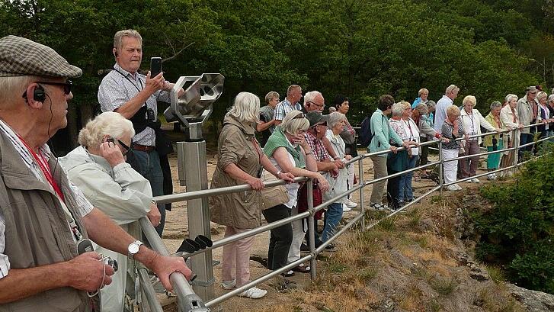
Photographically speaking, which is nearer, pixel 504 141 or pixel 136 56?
pixel 136 56

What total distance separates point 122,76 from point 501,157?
32.8 feet

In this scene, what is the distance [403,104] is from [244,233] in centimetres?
585

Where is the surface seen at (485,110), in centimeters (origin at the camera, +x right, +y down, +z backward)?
(1078, -237, -3011)

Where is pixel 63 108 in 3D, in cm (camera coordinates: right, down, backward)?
(-80, -18, -218)

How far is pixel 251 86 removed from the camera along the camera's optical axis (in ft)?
78.2

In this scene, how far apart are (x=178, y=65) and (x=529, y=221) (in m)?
15.6

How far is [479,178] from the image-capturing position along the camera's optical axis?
1206cm

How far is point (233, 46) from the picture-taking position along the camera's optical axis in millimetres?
22422

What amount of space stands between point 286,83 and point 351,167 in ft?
50.5

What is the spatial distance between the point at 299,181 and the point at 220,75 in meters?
1.76

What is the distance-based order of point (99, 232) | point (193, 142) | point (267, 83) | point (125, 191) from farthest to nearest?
point (267, 83)
point (193, 142)
point (125, 191)
point (99, 232)

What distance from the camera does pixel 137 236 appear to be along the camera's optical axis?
3.18m

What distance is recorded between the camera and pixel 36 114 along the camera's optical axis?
81.5 inches

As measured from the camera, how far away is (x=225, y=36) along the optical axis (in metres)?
22.9

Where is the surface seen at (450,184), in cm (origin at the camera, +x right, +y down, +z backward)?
(318, 53, -1063)

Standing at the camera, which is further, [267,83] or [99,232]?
[267,83]

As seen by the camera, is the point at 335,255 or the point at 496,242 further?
the point at 496,242

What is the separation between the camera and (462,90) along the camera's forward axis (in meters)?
30.5

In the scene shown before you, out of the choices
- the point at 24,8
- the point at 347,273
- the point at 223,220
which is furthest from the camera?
the point at 24,8

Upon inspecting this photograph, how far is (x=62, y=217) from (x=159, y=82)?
6.90 feet

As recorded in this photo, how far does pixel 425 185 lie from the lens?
11.5 m

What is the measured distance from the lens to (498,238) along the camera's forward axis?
10.1 meters
